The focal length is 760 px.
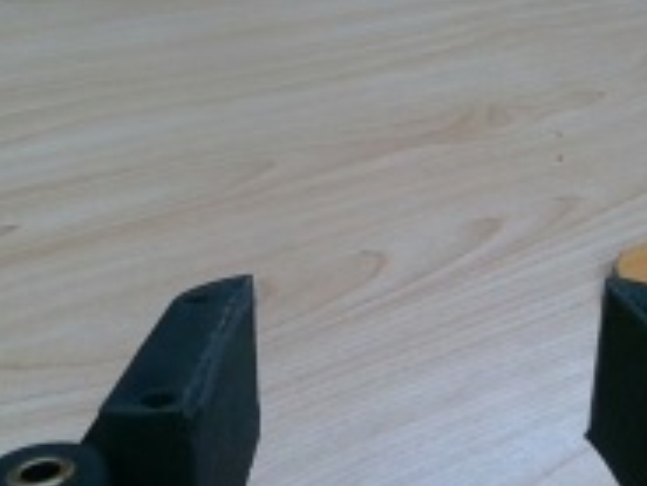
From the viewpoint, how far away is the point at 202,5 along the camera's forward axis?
1.281 ft

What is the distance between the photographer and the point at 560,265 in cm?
27.2

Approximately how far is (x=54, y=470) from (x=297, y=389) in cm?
16.2

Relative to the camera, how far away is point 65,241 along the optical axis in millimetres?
269

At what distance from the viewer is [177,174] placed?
0.297m

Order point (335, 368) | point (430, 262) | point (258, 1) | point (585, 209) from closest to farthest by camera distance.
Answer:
1. point (335, 368)
2. point (430, 262)
3. point (585, 209)
4. point (258, 1)

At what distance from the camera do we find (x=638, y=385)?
89 mm

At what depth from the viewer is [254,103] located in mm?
333

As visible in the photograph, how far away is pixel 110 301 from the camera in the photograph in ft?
0.822

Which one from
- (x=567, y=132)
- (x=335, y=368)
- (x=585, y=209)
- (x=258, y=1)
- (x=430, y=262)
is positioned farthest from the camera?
(x=258, y=1)

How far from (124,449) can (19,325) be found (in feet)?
0.610

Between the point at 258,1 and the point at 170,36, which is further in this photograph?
the point at 258,1

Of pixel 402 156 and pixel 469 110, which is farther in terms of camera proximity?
pixel 469 110

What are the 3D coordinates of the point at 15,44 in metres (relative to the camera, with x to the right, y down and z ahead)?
(-0.139, -0.090, 0.357)

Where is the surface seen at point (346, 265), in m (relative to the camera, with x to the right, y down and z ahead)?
(0.008, 0.008, 0.267)

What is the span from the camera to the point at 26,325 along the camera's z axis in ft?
0.793

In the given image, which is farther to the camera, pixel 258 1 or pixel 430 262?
pixel 258 1

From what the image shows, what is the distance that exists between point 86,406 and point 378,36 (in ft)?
0.773

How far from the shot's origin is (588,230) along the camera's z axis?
286mm

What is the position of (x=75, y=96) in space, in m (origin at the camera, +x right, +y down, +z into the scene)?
(-0.104, -0.061, 0.330)

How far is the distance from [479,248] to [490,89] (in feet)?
0.345

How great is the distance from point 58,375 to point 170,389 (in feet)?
0.553

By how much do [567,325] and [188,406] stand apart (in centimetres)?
20.3
